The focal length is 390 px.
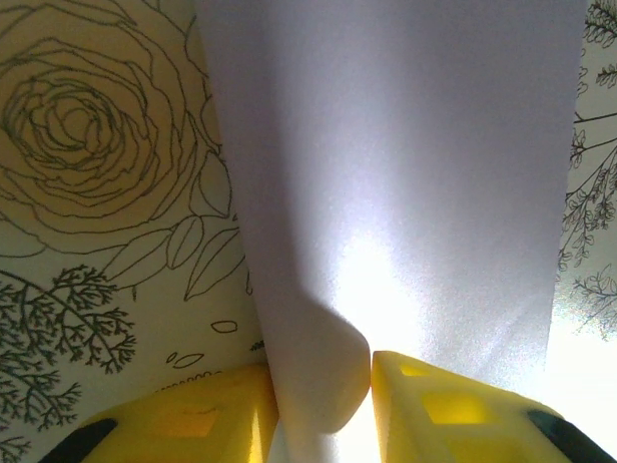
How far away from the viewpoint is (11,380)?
0.231ft

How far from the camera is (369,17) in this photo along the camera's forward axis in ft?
0.240

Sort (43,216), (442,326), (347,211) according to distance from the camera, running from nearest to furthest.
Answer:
(43,216)
(347,211)
(442,326)

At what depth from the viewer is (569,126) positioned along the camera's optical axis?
10.1cm

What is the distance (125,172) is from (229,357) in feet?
0.145

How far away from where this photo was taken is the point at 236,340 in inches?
3.34

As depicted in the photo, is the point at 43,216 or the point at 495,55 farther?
the point at 495,55

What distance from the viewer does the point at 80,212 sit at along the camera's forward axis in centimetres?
6.6

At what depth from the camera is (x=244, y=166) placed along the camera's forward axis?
0.240 ft

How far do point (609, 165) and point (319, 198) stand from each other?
0.303 feet

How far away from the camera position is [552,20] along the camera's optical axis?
3.51 inches

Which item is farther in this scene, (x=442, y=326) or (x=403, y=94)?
(x=442, y=326)

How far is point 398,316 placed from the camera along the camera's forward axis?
3.86 inches

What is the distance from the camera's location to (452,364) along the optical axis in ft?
0.373

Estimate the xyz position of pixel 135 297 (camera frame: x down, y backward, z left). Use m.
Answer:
(0.012, -0.074, 0.033)

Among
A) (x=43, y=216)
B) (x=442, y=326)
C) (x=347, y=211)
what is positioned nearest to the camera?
(x=43, y=216)

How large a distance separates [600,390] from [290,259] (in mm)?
152

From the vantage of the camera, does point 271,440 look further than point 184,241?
Yes

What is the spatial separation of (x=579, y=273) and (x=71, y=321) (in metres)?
0.140

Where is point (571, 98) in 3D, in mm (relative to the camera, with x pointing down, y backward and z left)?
(-34, -98, -68)

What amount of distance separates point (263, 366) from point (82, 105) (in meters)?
0.062

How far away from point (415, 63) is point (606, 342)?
0.133 meters

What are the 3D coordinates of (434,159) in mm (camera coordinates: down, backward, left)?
(-17, -89, -29)
